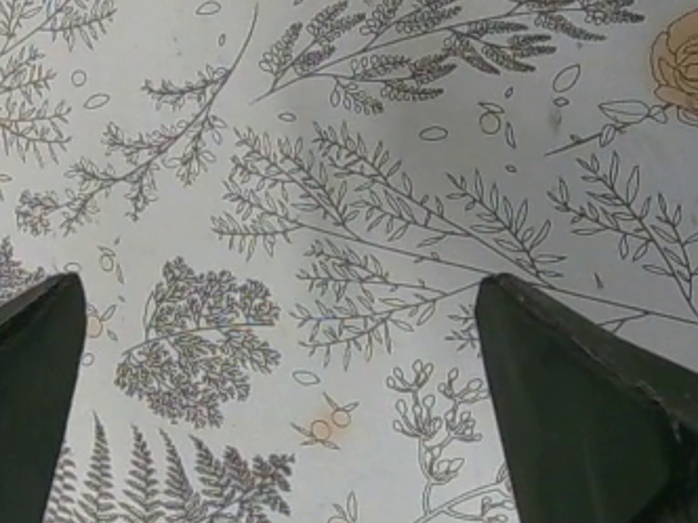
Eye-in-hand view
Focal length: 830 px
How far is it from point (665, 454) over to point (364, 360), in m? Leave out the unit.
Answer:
0.181
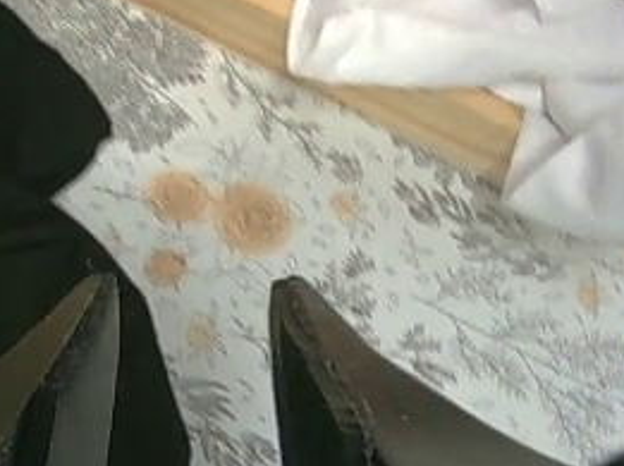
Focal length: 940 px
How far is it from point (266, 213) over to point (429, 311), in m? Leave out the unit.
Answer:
0.100
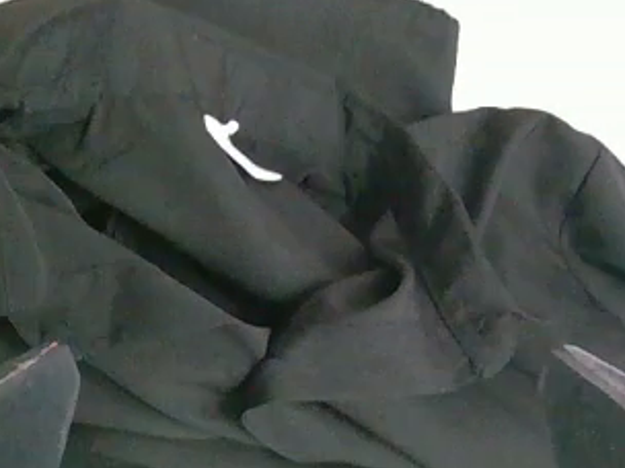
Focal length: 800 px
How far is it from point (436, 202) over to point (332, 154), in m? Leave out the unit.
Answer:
0.055
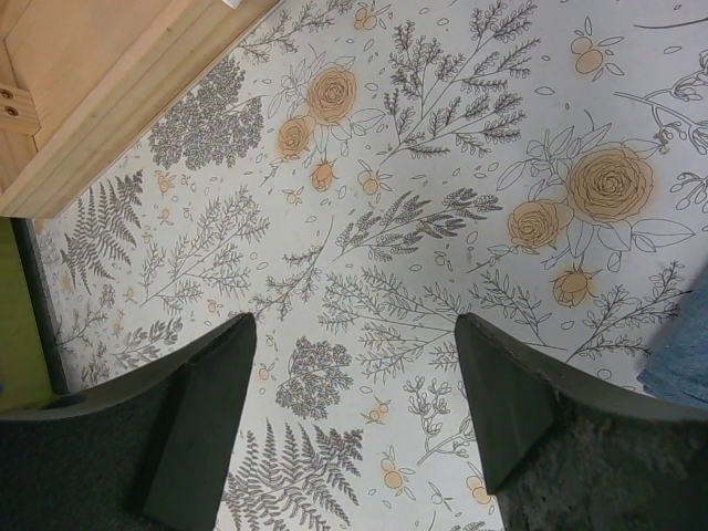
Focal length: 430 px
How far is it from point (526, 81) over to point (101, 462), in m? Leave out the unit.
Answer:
0.256
